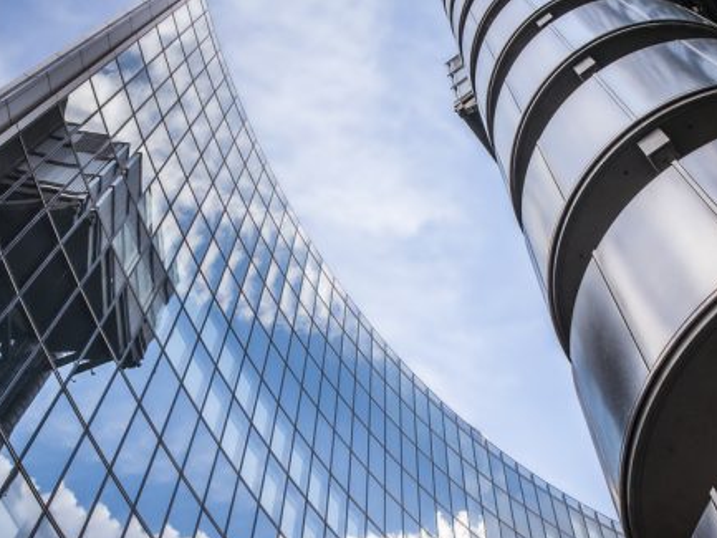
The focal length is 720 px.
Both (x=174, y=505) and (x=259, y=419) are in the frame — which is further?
(x=259, y=419)

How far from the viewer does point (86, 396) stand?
676 inches

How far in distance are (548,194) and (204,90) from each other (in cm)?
2478

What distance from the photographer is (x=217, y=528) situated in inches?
789

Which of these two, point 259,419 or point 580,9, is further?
point 259,419

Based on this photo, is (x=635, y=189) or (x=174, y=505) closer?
(x=635, y=189)

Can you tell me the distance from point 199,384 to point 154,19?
598 inches

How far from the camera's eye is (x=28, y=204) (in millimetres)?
17675

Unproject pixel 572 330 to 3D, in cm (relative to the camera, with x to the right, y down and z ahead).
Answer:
(287, 83, 950)

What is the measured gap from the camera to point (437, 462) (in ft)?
133

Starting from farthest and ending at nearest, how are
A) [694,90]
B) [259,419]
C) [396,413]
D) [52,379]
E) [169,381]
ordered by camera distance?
[396,413] > [259,419] > [169,381] > [52,379] > [694,90]

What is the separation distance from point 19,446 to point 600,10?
14079mm

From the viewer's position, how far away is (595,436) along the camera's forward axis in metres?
8.83

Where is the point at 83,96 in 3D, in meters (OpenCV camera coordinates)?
(-8.08, -5.05, 21.49)

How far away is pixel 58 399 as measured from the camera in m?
16.2

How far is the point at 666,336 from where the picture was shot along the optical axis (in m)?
7.01

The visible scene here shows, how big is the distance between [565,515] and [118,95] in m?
40.1

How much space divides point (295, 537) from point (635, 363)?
19257mm

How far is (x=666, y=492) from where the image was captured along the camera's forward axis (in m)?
7.45

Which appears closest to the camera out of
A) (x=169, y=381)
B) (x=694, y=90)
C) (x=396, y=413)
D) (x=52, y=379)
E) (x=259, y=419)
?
(x=694, y=90)

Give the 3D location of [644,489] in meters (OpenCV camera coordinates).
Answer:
(3.05, 2.35, 7.45)

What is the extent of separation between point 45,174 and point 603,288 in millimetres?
15227

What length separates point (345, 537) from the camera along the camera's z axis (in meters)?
27.3
